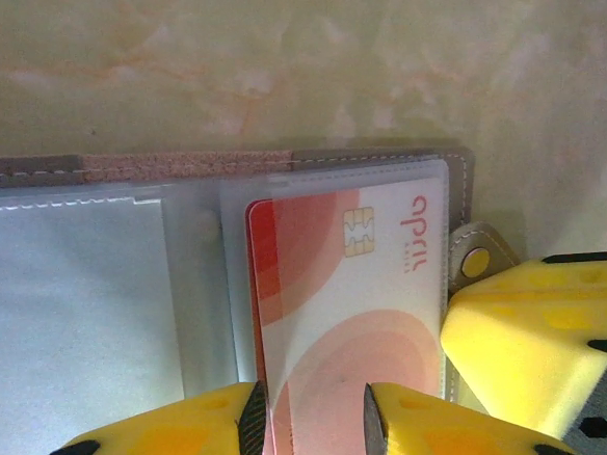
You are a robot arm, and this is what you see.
[request] Please find the distance between the card holder at pixel (109,319) and the gripper's fingertips. Report lengths in m.
[reply] Close to 0.046 metres.
